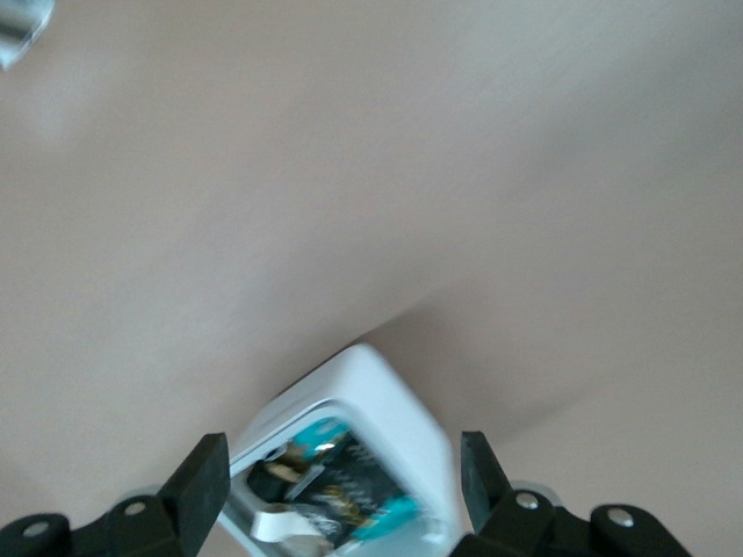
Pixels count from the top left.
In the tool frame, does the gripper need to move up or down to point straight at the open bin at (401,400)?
down

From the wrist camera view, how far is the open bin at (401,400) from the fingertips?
9.0 in

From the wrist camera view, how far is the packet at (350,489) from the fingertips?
8.2 in

